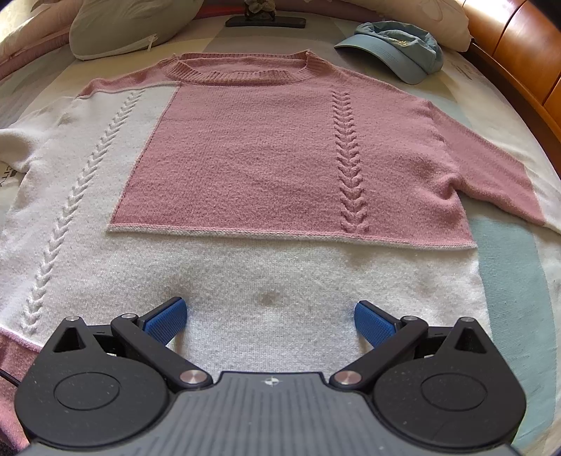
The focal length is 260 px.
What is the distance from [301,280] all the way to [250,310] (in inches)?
1.38

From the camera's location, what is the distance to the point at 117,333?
7.3 cm

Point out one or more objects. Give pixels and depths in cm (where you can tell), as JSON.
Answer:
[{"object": "blue cap", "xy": [396, 48], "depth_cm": 30.6}, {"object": "wooden headboard", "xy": [518, 59]}, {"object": "grey pillow", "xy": [122, 25]}]

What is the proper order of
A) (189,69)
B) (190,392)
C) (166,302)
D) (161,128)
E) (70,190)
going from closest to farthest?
(190,392)
(166,302)
(70,190)
(161,128)
(189,69)

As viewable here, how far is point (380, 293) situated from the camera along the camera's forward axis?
0.502ft

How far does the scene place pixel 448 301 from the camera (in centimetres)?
15.0

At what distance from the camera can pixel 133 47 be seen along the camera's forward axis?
328 mm

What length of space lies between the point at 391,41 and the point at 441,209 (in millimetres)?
339

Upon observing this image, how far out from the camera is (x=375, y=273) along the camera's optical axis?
0.522ft

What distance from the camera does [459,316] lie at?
0.470 feet

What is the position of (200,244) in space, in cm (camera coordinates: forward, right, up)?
(16.3, -4.5, -0.2)

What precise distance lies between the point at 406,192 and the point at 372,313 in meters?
0.12

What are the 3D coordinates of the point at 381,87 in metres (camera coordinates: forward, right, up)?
(0.273, 0.141, 0.197)

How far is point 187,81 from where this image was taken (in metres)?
0.26

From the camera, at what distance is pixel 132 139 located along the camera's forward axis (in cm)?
21.1

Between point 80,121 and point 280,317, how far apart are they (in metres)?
0.31

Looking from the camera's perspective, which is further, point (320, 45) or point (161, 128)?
point (320, 45)

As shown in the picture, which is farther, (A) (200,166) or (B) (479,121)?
(B) (479,121)
